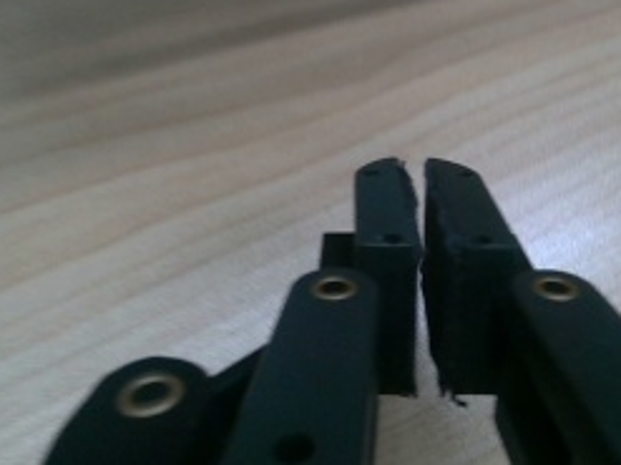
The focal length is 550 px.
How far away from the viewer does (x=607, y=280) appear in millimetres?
124

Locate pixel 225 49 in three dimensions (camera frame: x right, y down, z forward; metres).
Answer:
(-0.025, -0.054, 0.163)

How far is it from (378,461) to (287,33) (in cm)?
12.3

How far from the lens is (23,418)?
11.4 cm

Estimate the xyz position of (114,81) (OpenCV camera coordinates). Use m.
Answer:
(-0.054, -0.042, 0.157)

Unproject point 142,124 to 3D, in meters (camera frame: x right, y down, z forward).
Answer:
(-0.044, -0.029, 0.150)

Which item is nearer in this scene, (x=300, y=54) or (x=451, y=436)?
(x=451, y=436)

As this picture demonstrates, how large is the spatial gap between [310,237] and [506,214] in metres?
0.05

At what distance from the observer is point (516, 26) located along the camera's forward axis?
6.61 inches

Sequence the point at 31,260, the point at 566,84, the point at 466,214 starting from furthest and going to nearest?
1. the point at 566,84
2. the point at 31,260
3. the point at 466,214

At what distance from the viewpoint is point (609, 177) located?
13.8 cm

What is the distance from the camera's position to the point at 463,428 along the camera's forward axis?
4.30 inches

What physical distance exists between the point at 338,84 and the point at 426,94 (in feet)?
0.08

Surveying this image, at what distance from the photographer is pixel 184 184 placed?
0.14 m

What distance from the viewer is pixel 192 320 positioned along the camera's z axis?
0.12 metres

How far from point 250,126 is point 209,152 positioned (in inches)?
0.51

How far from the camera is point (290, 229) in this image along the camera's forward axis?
133mm

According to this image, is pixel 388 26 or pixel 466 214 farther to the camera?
pixel 388 26

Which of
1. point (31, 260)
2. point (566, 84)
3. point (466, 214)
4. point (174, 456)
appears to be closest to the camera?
point (174, 456)

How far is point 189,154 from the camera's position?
0.474ft

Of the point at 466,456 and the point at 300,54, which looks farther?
the point at 300,54

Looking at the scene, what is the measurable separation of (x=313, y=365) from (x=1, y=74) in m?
0.14

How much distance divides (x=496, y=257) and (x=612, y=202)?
0.247ft
